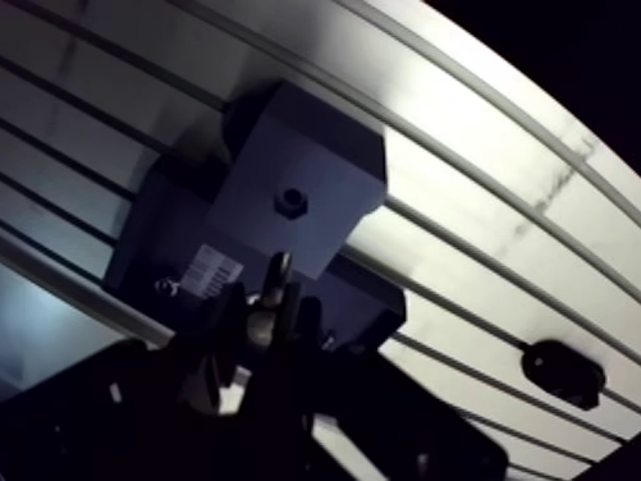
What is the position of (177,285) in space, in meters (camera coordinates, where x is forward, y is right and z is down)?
(0.375, -0.113, 0.035)

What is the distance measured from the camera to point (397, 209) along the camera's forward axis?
0.343 meters

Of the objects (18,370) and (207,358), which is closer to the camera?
(207,358)

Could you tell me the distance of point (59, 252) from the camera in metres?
0.390

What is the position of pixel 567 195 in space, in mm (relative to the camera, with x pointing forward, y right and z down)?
(315, 174, -33)

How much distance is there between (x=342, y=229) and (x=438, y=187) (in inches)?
3.63

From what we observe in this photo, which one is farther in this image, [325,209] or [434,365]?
[434,365]

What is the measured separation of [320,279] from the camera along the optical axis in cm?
36.8

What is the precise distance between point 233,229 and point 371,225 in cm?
11.1

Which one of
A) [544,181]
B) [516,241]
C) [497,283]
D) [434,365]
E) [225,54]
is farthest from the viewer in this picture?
[434,365]

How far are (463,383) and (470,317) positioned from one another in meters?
0.077

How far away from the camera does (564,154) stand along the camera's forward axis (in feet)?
1.009

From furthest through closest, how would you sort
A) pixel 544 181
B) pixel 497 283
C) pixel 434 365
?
pixel 434 365
pixel 497 283
pixel 544 181

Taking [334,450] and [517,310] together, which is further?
[334,450]

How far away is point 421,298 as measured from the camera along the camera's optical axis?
37.7 centimetres

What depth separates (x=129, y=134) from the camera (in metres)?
0.329

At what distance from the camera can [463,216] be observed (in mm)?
334

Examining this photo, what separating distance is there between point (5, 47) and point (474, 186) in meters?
0.360

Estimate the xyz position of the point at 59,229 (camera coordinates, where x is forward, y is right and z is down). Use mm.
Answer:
(377, -223, -10)

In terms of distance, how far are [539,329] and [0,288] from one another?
504 millimetres

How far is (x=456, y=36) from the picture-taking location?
27.0cm

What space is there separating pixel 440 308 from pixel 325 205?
0.167 metres

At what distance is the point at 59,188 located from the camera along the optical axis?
1.165 feet
